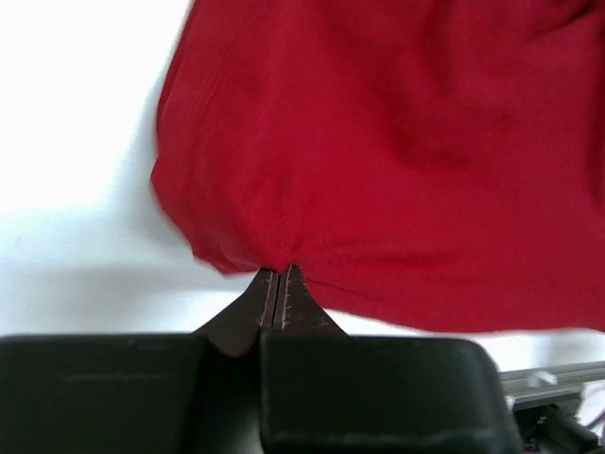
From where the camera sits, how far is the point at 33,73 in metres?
0.180

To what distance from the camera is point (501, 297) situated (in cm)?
31.2

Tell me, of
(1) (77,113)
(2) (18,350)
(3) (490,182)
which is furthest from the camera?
(3) (490,182)

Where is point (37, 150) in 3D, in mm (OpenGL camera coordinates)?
(-133, 41, -189)

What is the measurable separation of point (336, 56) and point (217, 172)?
0.099 m

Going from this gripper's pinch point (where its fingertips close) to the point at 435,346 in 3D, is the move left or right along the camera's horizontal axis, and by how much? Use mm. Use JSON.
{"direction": "right", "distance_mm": 18}

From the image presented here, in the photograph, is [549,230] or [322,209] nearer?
[322,209]

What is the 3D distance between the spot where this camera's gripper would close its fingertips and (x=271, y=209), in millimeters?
77

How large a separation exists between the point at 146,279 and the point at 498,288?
0.274 metres

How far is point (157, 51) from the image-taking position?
19.9 centimetres

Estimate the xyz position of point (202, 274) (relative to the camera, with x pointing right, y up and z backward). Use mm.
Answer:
(-61, -29, -247)

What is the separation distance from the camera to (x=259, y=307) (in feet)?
0.317

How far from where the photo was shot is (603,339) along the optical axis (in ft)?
1.847

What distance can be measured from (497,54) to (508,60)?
11 mm

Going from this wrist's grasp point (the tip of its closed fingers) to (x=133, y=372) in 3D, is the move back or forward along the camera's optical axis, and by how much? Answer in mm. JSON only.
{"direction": "back", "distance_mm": 117}

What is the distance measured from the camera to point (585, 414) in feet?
1.964

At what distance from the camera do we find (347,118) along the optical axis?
23.9 cm

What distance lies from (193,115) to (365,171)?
117 mm

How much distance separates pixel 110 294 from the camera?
22.4 cm

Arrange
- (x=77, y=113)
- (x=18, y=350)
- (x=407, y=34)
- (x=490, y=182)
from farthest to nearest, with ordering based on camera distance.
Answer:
(x=490, y=182) → (x=407, y=34) → (x=77, y=113) → (x=18, y=350)

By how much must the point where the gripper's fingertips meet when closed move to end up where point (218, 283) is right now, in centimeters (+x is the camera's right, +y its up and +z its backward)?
(-4.7, -1.9, -10.4)

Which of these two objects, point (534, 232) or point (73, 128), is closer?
point (73, 128)

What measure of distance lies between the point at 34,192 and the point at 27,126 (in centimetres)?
3.4

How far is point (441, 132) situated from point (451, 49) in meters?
0.054

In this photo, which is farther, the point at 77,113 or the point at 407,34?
the point at 407,34

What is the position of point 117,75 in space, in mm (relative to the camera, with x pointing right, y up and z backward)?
(-94, 82, -195)

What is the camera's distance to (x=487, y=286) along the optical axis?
0.994 ft
